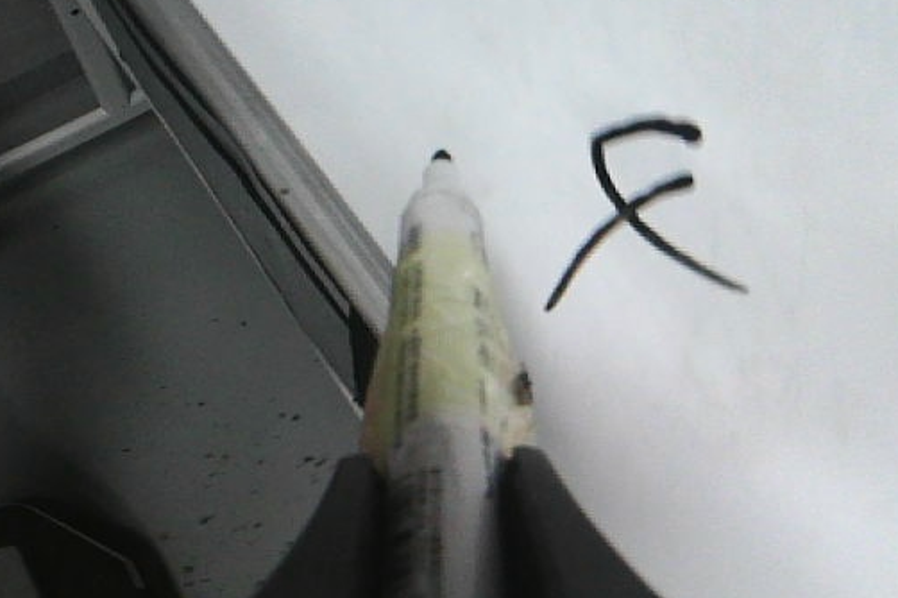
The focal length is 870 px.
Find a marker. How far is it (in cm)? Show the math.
Position in the image: (449, 401)
Endpoints: (362, 441), (530, 441)
Apparent size = 530 - 362 = 168 px
Physical size ≈ 2.4 cm
Distance = focal length · physical size / apparent size = 870 · 2.4 / 168 = 12.4 cm
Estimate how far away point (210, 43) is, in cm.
31.3
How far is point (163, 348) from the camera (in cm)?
113.1
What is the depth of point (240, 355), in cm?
113.5
